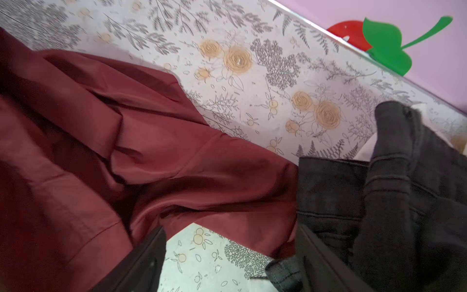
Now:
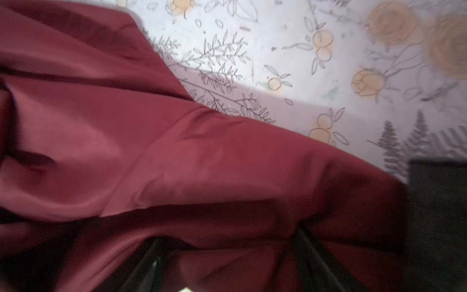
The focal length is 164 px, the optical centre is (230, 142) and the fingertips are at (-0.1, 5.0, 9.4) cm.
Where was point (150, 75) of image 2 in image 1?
[191, 112]
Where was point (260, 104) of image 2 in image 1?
[243, 132]
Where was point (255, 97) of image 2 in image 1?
[240, 128]
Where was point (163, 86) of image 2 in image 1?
[195, 118]
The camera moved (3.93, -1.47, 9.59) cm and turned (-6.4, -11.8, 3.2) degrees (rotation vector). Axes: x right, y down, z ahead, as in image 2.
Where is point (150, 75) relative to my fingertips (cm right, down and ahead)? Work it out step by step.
Match in image 1: (191, 112)
Lens distortion: small
Corrected for the turn = (191, 112) rotated by (6.4, 11.8, -3.2) degrees = (223, 95)
Parallax in x = 223 - 150 = 73 px
Pixels from centre = 223 - 230 = -7 px
Depth = (focal length * move right - pixels from centre * move ahead) / parallax = (164 * 3.93 - (-7) * 9.59) / 73 = (644.52 - (-67.13)) / 73 = 711.65 / 73 = 9.7 cm
Right of the camera ≈ -4.8 cm
Down from the camera ≈ -3.7 cm
From the fingertips = (right, down, depth) - fingertips = (-4.8, -3.7, 9.7) - (-0.1, 5.0, 9.4) = (-4.7, -8.7, 0.3) cm
Between the fingers? no
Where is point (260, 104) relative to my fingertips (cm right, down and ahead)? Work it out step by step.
Match in image 1: (243, 132)
Lens distortion: small
Corrected for the turn = (243, 132) rotated by (6.4, 11.8, -3.2) degrees = (277, 111)
Parallax in x = 277 - 260 = 17 px
Pixels from centre = 277 - 230 = 47 px
Depth = (focal length * move right - pixels from centre * move ahead) / parallax = (164 * 3.93 - 47 * 9.59) / 17 = (644.52 - 450.73) / 17 = 193.79 / 17 = 11.4 cm
Right of the camera = (x - centre x) * depth / focal length = (260 - 230) * 11.4 / 164 = 2.1 cm
Down from the camera = (y - centre y) * depth / focal length = (104 - 142) * 11.4 / 164 = -2.6 cm
From the fingertips = (right, down, depth) - fingertips = (2.1, -2.6, 11.4) - (-0.1, 5.0, 9.4) = (2.2, -7.6, 2.0) cm
Between the fingers? no
